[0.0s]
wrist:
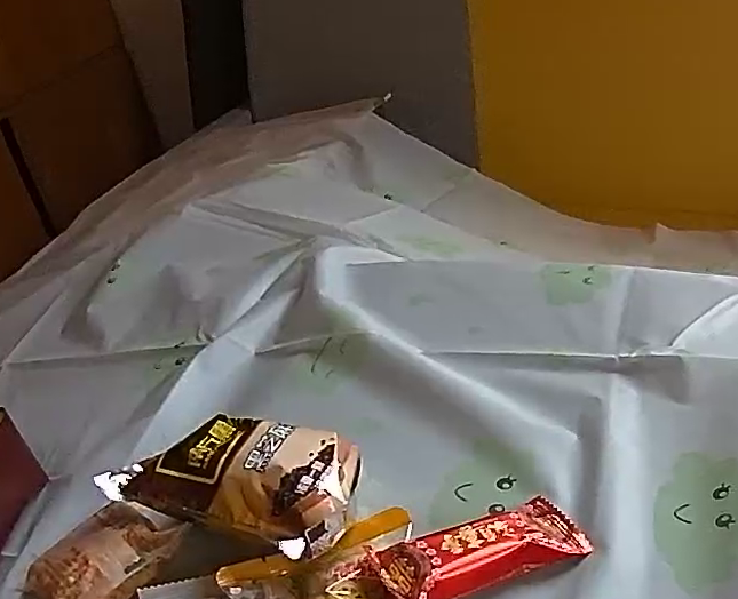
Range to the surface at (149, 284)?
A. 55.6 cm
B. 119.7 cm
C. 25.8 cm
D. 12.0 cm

A. 55.6 cm

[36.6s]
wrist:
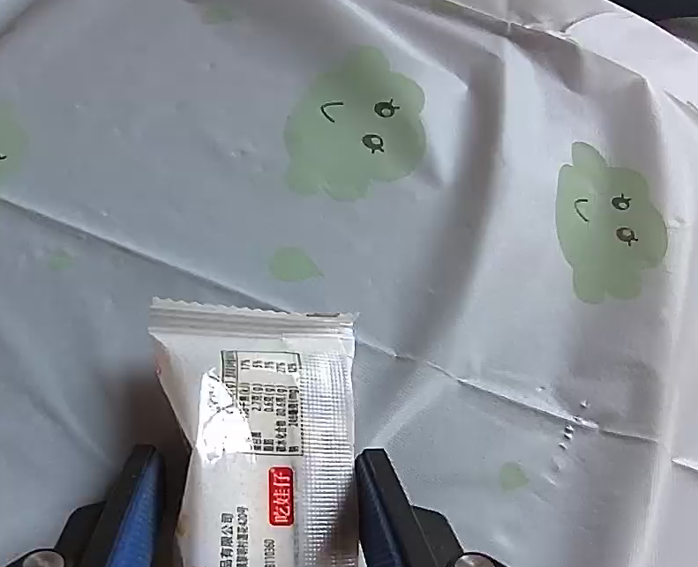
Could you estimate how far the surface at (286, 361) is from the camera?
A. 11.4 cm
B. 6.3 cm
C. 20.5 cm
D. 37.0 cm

A. 11.4 cm

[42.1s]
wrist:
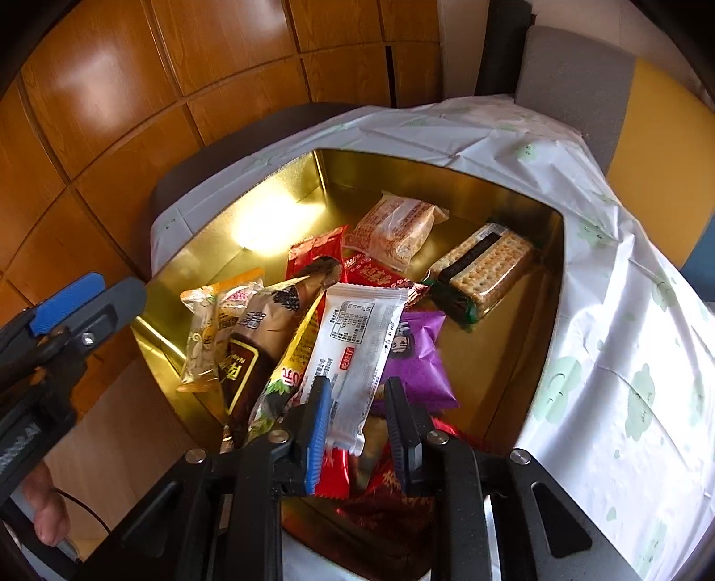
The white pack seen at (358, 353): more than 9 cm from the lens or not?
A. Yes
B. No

A. Yes

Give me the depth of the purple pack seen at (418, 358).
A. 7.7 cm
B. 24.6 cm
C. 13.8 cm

C. 13.8 cm

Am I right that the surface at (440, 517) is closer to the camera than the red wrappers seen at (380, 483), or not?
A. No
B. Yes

B. Yes

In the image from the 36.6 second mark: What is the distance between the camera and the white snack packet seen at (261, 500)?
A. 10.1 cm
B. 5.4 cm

A. 10.1 cm

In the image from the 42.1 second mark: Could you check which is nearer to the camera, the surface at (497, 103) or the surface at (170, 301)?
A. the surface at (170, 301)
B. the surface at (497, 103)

A. the surface at (170, 301)

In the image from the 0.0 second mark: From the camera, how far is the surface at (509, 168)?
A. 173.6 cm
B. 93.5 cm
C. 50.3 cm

B. 93.5 cm

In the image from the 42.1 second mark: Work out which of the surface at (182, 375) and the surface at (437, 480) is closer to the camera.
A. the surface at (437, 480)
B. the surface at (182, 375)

A. the surface at (437, 480)

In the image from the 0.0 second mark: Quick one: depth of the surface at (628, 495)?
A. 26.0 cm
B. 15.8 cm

A. 26.0 cm

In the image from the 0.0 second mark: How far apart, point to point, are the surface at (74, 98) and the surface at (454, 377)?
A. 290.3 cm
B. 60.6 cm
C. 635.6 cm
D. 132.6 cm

D. 132.6 cm

